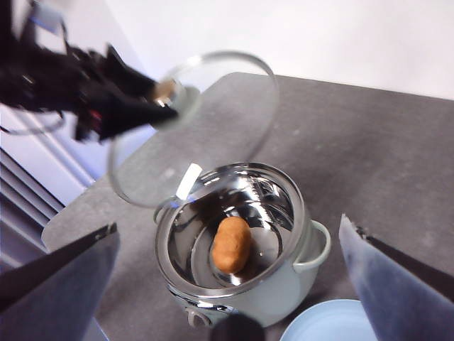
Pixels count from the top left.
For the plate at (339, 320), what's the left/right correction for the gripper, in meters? Maybe 0.151 m right.
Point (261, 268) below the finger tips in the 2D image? Yes.
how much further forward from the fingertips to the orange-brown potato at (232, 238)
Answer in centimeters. About 30.7 cm.
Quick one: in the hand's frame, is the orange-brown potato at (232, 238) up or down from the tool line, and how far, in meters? Move 0.206 m down.
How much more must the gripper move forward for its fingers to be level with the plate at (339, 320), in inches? 9.1 in or so.
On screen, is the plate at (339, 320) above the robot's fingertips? No.
